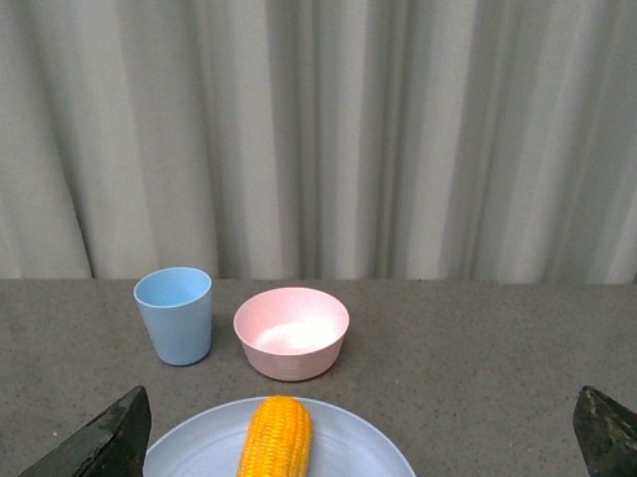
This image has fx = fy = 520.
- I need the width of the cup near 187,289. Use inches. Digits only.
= 2.6
